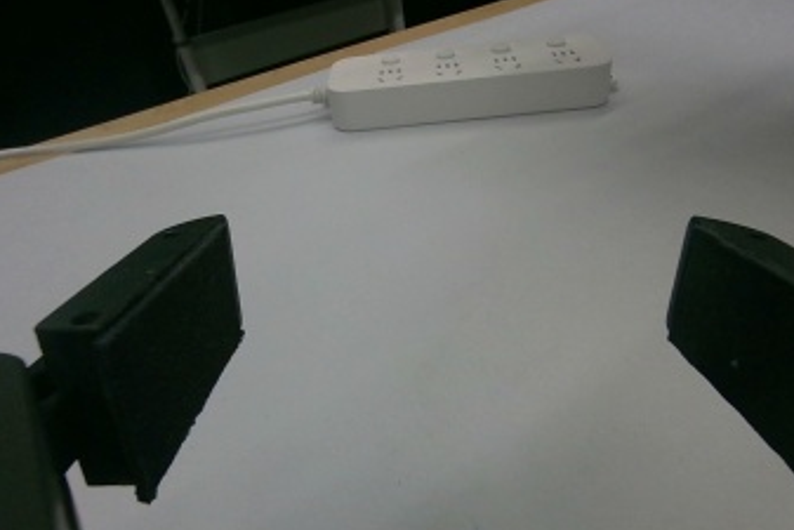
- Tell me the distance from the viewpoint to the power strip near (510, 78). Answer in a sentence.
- The power strip near (510, 78) sits about 35.7 cm away.
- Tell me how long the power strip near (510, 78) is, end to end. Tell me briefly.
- Somewhere around 19.9 cm.
